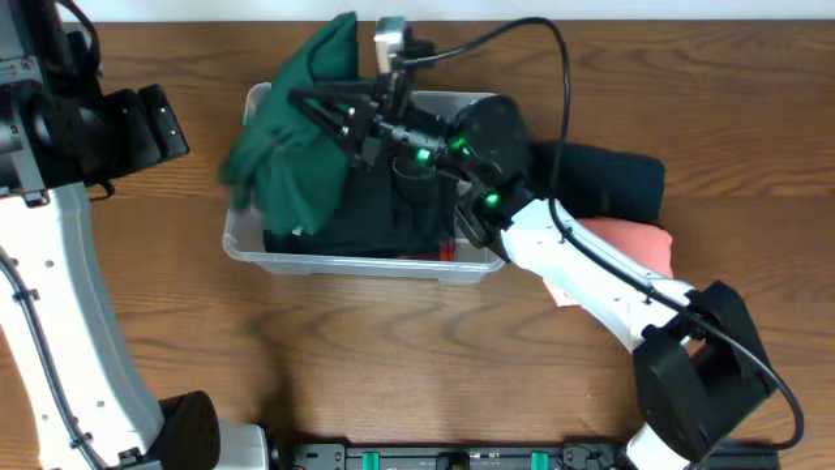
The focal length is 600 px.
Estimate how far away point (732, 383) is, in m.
0.464
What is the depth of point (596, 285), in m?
0.494
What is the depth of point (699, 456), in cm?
45.5
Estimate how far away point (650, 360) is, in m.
0.430
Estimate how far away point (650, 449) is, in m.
0.612
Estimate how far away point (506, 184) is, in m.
0.601
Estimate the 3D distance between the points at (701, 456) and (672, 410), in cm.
4.7
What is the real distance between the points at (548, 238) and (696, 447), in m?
0.204
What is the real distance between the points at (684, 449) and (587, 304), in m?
0.136
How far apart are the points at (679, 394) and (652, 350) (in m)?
0.038
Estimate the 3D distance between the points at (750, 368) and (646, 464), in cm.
23.6
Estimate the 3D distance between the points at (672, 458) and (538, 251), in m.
0.245
